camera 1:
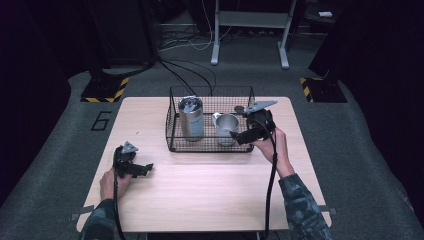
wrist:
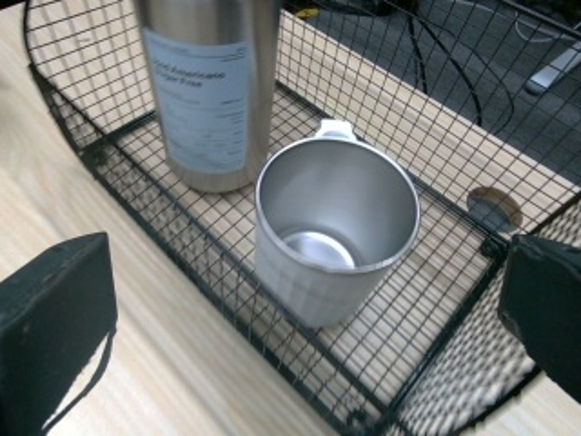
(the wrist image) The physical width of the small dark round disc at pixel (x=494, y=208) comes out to fifty millimetres.
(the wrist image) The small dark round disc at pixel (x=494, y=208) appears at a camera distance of three hundred fifty-three millimetres.
